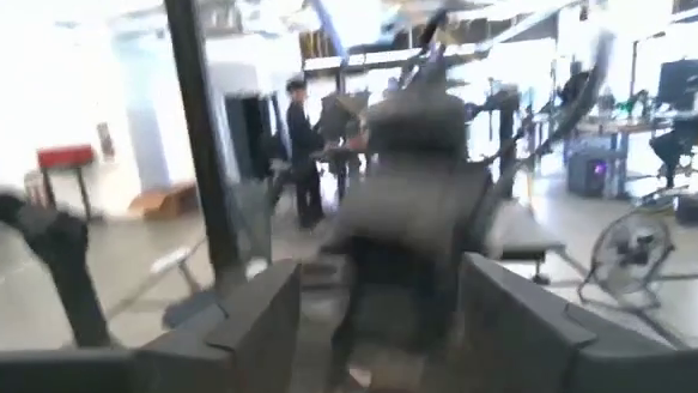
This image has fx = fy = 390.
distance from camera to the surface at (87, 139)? ~5.3 meters
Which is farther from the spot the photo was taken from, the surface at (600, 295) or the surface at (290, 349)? the surface at (600, 295)
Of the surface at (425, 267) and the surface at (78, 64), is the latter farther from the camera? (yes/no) yes
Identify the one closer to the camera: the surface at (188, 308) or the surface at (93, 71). the surface at (188, 308)
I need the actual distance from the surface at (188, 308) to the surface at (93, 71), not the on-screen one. ~4.8 meters
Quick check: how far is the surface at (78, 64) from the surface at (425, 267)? ~6.4 meters
